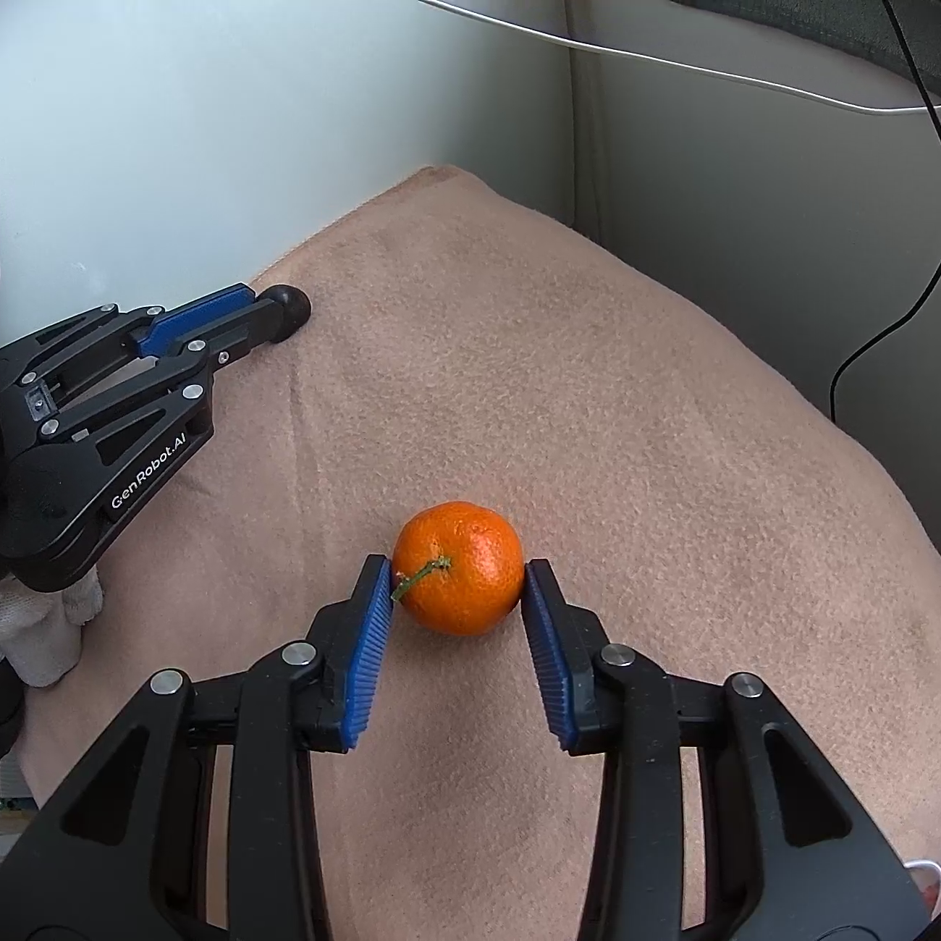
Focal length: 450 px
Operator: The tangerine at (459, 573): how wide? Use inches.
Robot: It's about 1.3 inches across.
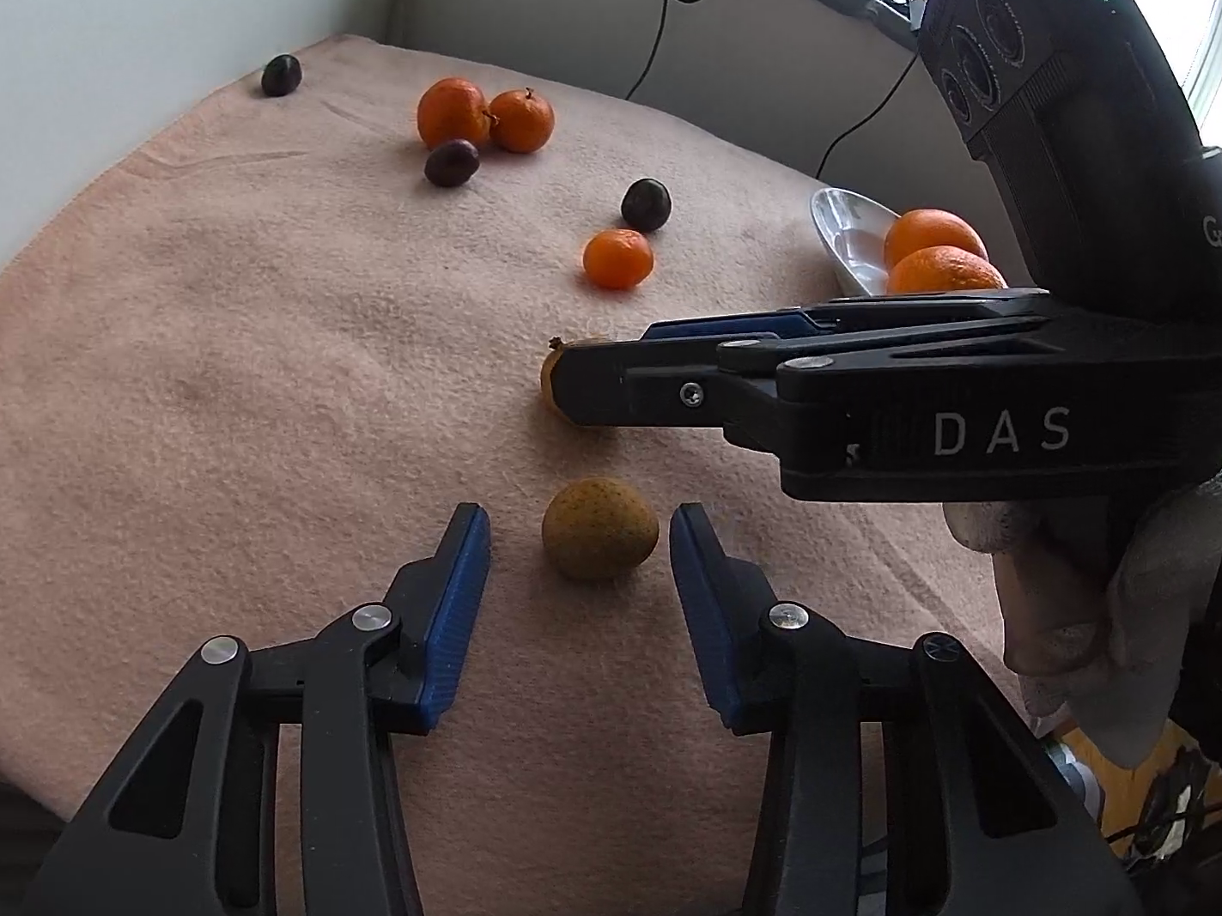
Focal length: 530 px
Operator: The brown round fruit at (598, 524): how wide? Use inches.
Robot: It's about 1.1 inches across.
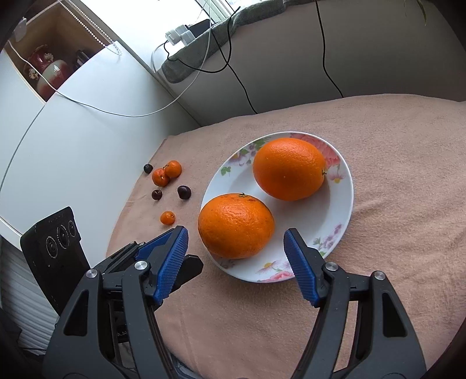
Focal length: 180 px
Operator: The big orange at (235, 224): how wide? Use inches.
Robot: It's about 2.7 inches across.
